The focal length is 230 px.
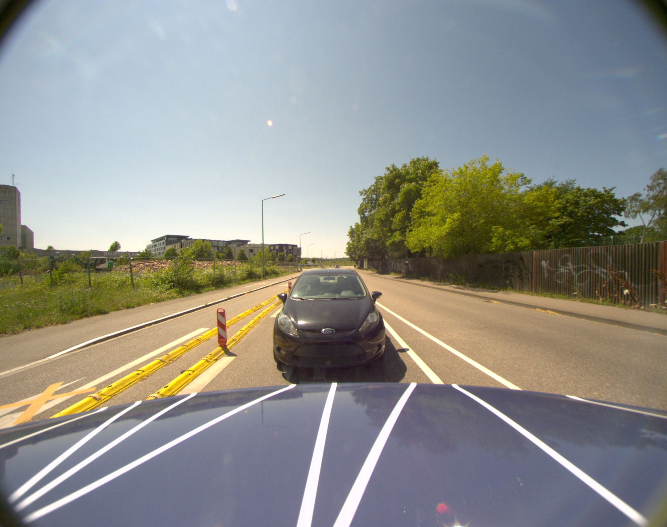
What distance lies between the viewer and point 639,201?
48.2m

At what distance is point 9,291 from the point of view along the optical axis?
12263 millimetres

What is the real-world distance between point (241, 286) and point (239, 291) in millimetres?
2744

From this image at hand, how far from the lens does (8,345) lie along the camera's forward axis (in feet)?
16.6

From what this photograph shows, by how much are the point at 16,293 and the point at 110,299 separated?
7.32m

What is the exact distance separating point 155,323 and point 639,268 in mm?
14991

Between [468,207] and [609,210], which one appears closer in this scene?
[468,207]

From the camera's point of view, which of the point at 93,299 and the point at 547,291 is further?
the point at 547,291

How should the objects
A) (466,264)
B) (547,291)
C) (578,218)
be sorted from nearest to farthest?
(547,291) < (466,264) < (578,218)

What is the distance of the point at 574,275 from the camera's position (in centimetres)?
924

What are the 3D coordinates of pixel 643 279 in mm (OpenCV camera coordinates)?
(9582, 411, 7258)

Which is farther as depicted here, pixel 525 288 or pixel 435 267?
pixel 435 267

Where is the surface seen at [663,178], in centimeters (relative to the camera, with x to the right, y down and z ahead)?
(6359, -1697, 4527)

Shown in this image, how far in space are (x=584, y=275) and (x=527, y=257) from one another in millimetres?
2522

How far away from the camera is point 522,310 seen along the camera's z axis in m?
8.63

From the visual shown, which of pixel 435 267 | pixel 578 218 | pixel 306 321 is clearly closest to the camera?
pixel 306 321

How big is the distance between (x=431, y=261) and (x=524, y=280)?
30.5 feet

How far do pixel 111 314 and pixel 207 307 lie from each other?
9.19ft

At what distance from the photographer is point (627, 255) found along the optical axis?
25.1ft

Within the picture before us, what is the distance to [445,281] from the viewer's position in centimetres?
1832

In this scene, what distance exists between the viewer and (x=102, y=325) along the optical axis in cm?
662

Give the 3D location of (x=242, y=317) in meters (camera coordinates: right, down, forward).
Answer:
(-2.96, 1.64, 7.51)

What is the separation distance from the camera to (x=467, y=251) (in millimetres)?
16008
